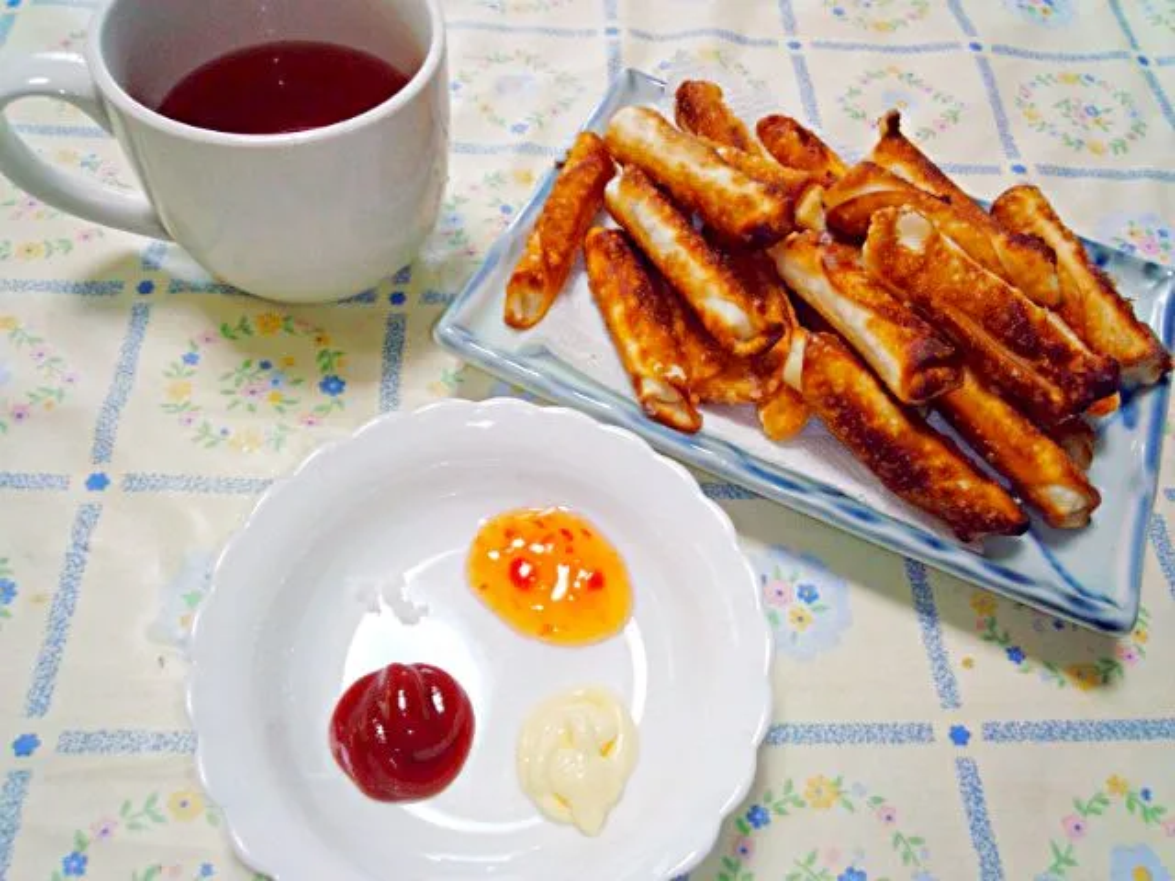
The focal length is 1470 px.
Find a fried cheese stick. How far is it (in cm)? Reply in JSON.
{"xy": [988, 318], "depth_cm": 41.6}
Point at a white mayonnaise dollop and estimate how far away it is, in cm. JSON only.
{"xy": [577, 757], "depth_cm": 36.1}
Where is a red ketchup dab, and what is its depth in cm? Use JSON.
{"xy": [402, 733], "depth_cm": 35.9}
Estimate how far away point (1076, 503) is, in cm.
40.0
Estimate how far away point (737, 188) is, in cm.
43.4
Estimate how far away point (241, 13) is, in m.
0.420
